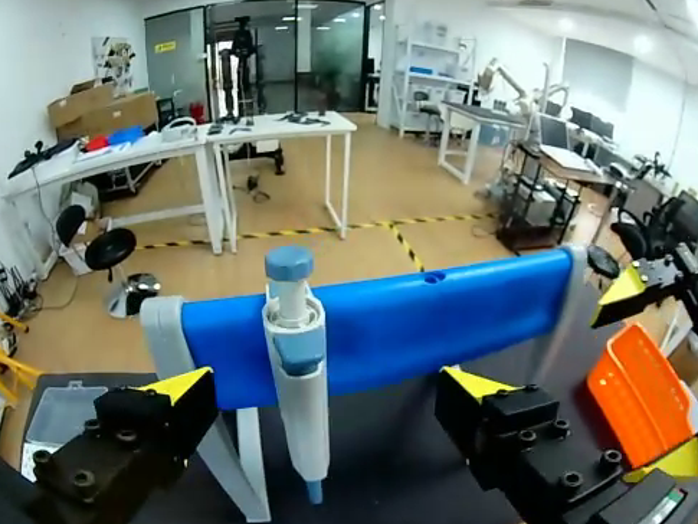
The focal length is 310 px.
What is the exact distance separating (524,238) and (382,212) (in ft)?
3.86

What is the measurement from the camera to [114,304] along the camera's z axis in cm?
137.5

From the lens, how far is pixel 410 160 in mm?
3321

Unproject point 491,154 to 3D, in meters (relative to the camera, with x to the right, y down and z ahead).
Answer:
(2.072, -1.523, 3.867)

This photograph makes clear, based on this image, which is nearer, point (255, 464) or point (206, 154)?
point (255, 464)

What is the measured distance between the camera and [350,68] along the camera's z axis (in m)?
4.81

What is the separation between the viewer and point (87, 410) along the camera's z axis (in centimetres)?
25.9

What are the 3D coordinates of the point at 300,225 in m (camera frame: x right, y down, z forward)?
(-0.341, -0.257, 2.113)

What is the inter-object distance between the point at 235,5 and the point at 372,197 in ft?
14.69

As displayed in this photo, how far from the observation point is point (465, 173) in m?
2.85

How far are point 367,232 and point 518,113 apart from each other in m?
2.70

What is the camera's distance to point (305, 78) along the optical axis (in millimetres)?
4714

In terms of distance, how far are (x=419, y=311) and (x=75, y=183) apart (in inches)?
122.85

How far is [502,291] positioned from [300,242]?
1.82 m

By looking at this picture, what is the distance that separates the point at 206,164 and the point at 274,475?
1.54 m

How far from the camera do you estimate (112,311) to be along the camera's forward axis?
1335mm

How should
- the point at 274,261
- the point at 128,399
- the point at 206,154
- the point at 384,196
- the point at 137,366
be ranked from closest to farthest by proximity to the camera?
the point at 128,399 → the point at 274,261 → the point at 137,366 → the point at 206,154 → the point at 384,196

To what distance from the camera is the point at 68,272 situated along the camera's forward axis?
1.53 m

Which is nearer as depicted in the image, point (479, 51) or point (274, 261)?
point (274, 261)

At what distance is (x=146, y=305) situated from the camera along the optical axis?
0.12 m

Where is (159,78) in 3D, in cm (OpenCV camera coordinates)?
(-327.1, -327.1, 388.1)

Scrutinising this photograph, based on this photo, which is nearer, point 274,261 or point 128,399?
point 128,399

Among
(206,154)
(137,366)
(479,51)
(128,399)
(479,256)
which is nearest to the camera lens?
(128,399)
